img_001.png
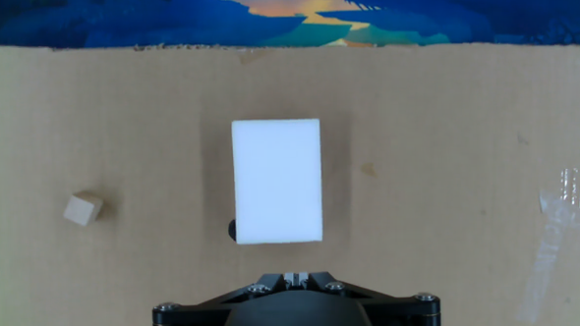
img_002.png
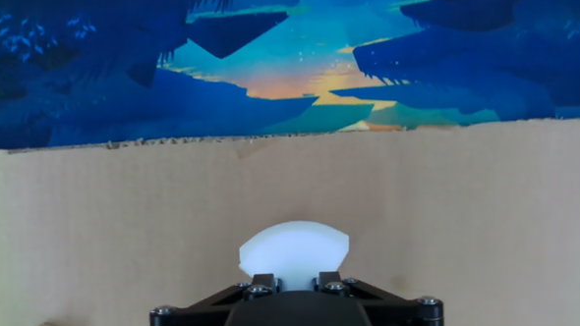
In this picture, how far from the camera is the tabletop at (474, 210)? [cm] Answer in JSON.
{"result_cm": 31.0}
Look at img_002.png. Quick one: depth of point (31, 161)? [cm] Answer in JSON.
{"result_cm": 29.8}
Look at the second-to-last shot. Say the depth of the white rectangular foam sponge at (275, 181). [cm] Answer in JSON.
{"result_cm": 34.9}
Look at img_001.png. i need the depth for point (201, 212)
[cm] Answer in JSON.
{"result_cm": 38.3}
